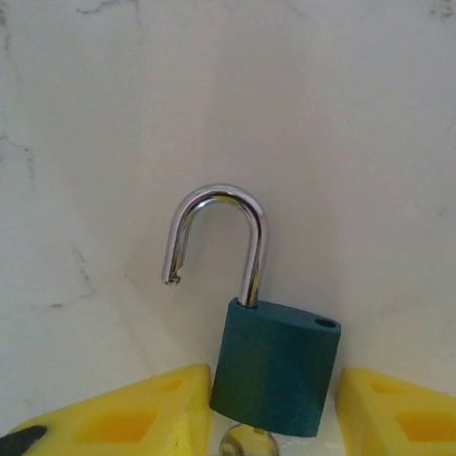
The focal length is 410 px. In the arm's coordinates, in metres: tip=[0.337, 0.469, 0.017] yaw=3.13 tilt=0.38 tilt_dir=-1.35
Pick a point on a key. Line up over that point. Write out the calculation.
Key: pixel (244, 448)
Spot straight below the gripper: (277, 386)
Gap right in the image: about -0.008 m
Gap up in the image: about -0.016 m
Image right, in the arm's axes = (cos(yaw), sin(yaw)) = (cos(3.13), sin(3.13)) = (-1.000, 0.012)
Image up, in the arm's axes = (-sin(yaw), cos(yaw)) = (-0.012, -1.000)
Move = gap right * image right + gap up * image up = -0.008 * (-1.000, 0.012) + (-0.016) * (-0.012, -1.000) = (0.008, 0.016) m
New position = tip + move = (0.337, 0.469) + (0.008, 0.016) = (0.345, 0.485) m
Length of the move = sqrt(0.008^2 + 0.016^2) = 0.018 m
Lined up already (within 0.02 m)? 0.018 < 0.02, so yes
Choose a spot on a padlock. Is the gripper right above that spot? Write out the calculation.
Padlock: pixel (275, 365)
Spot straight below the gripper: (277, 386)
Gap right in the image: about 0.001 m
Gap up in the image: about 0.009 m
Image right, in the arm's axes = (cos(yaw), sin(yaw)) = (cos(3.13), sin(3.13)) = (-1.000, 0.012)
Image up, in the arm's axes = (-sin(yaw), cos(yaw)) = (-0.012, -1.000)
Move = gap right * image right + gap up * image up = 0.001 * (-1.000, 0.012) + 0.009 * (-0.012, -1.000) = (-0.001, -0.009) m
New position = tip + move = (0.337, 0.469) + (-0.001, -0.009) = (0.336, 0.460) m
Length of the move = sqrt((-0.001)^2 + (-0.009)^2) = 0.009 m
Lined up (within 0.02 m)? 0.009 < 0.02, so yes
